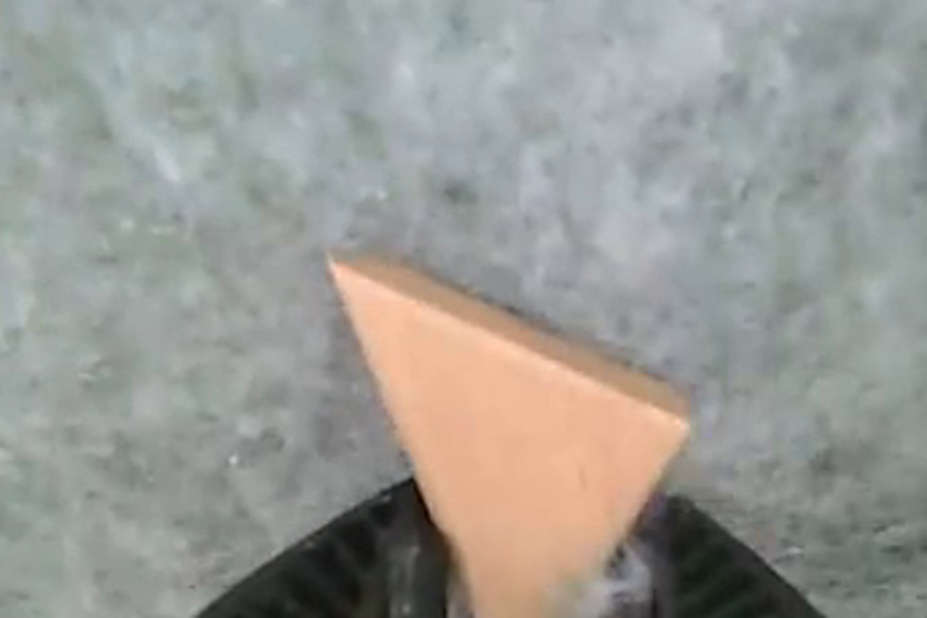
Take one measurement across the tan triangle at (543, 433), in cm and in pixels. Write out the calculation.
Actual size ≈ 2.5 cm
Endpoints: (420, 485), (666, 382)
Size in the image = √((666 − 420)² + (485 − 382)²) = 267 px
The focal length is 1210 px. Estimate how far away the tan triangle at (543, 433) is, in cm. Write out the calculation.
Distance = focal length × actual size ÷ size in the image = 1210 × 2.5 ÷ 267 = 11.3 cm
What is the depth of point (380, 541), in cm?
11.1
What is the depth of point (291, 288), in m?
0.11
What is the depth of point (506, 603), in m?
0.12
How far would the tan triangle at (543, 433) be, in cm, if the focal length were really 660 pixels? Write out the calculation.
Distance = focal length × actual size ÷ size in the image = 660 × 2.5 ÷ 267 = 6.2 cm
